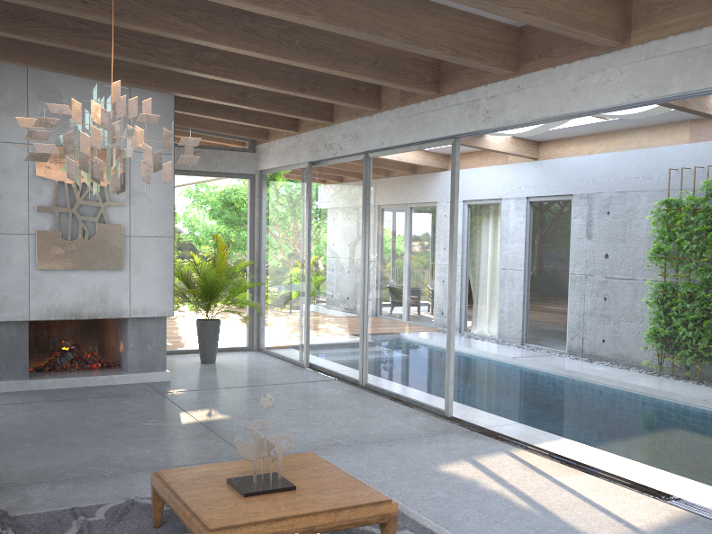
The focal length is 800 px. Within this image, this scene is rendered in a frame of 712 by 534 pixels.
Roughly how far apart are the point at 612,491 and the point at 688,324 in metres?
5.17

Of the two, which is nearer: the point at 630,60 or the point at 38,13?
the point at 630,60

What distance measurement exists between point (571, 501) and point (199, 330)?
6652 millimetres

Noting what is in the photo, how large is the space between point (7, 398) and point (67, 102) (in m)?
3.24

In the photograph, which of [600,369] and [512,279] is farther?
[512,279]

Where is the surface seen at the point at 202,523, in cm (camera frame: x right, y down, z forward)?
(-74, 125, 387)

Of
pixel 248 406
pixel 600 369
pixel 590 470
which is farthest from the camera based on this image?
pixel 600 369

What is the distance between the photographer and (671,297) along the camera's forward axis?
10.1 meters

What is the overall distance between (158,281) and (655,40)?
622cm

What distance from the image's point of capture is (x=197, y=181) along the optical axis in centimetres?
1183

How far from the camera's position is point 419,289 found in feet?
27.2

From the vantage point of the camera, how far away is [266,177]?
39.2 feet

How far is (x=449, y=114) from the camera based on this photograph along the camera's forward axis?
7.55 m

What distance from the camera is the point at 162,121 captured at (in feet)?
30.9

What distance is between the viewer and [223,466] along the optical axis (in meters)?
4.82

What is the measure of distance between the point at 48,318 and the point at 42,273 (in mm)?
499

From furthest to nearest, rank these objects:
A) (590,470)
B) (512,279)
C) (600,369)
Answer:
(512,279), (600,369), (590,470)

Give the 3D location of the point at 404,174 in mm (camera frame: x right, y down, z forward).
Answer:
(522, -985, 8561)

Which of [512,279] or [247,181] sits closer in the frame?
[247,181]

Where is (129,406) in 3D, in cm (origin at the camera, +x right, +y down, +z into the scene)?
(-228, 141, 810)

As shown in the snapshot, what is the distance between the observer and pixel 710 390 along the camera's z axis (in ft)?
30.7

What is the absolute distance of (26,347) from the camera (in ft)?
29.4

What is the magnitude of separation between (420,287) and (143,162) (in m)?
4.74
